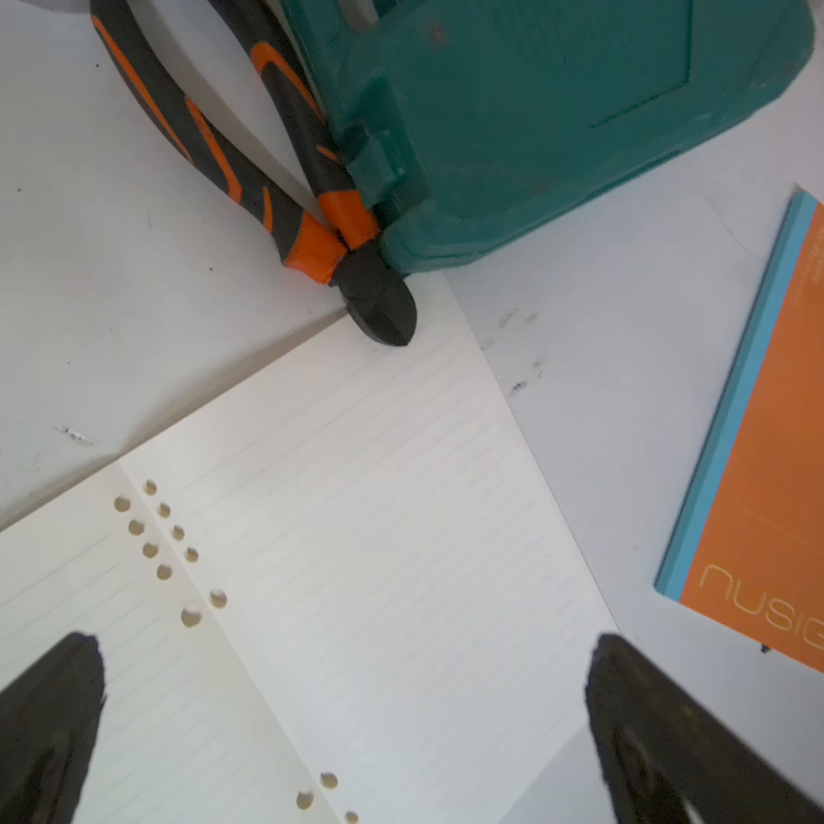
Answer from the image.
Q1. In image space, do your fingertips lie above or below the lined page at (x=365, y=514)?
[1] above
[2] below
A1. 2

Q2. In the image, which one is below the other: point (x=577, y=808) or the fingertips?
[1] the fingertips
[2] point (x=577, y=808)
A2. 2

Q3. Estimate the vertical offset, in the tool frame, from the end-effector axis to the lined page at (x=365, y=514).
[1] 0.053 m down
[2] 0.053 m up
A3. 1

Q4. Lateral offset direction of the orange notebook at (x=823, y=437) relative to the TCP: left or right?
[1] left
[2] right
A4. 2

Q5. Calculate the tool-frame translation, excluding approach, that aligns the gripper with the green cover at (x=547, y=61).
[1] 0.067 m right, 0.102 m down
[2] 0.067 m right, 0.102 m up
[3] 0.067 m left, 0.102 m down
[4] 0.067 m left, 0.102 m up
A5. 2

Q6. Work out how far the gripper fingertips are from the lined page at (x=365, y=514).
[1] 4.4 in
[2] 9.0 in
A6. 1

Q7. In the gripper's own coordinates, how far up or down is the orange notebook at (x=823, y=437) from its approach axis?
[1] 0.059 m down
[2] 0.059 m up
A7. 1

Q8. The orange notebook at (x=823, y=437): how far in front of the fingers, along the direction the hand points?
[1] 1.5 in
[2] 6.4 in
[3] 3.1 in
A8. 2

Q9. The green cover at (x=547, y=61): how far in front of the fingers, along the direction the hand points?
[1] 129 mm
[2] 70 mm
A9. 1

